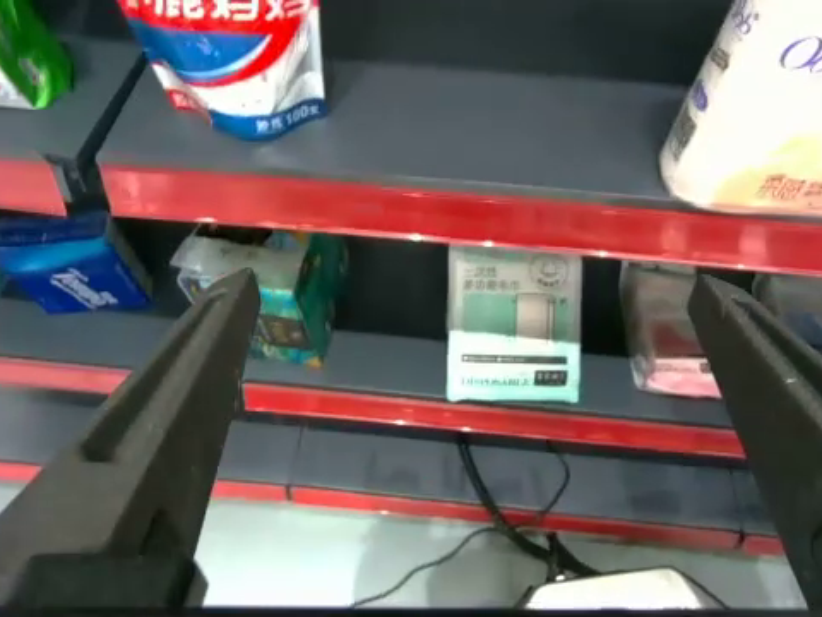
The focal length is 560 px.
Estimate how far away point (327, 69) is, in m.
0.468
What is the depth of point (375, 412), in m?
0.769
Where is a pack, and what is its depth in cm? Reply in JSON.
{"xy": [233, 50], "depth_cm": 37.7}
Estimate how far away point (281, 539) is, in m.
1.176
